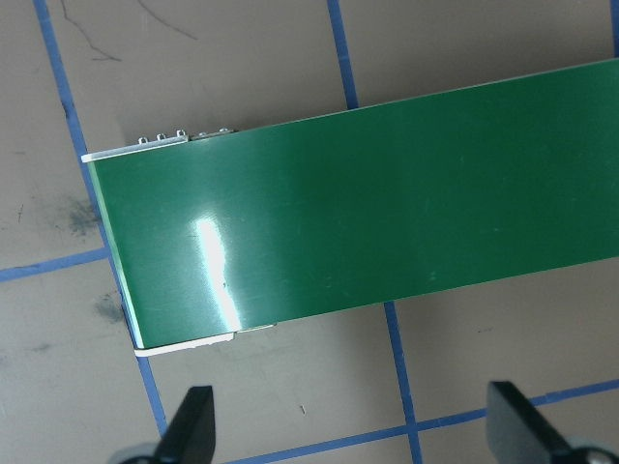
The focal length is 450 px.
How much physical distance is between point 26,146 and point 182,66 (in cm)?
15.4

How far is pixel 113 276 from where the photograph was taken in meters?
0.411

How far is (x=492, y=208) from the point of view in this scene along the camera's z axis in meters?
0.342

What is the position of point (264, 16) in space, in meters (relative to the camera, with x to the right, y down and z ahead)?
(-0.043, -0.180, 0.378)

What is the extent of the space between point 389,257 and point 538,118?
15.2 cm

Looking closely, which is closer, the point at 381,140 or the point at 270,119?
the point at 381,140

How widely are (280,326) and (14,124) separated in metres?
0.296

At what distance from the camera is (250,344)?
16.74 inches

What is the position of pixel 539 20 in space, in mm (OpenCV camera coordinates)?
(194, -181, 386)

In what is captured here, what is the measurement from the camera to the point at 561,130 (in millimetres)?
336

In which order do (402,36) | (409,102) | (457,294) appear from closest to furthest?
(409,102), (402,36), (457,294)

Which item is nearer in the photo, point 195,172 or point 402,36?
point 195,172

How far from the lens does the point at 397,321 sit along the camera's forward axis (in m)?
0.426

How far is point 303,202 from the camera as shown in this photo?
337 mm

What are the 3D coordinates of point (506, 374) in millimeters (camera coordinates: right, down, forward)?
(188, 143, 438)

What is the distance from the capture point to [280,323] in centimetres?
42.3

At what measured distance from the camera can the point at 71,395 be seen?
42.9 centimetres

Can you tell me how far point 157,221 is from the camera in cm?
33.5

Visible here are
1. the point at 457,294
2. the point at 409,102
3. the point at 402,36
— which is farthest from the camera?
the point at 457,294

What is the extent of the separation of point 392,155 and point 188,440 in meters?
0.261

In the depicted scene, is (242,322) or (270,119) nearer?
(242,322)

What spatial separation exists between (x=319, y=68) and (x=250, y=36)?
0.064m

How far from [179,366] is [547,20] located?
45.7cm
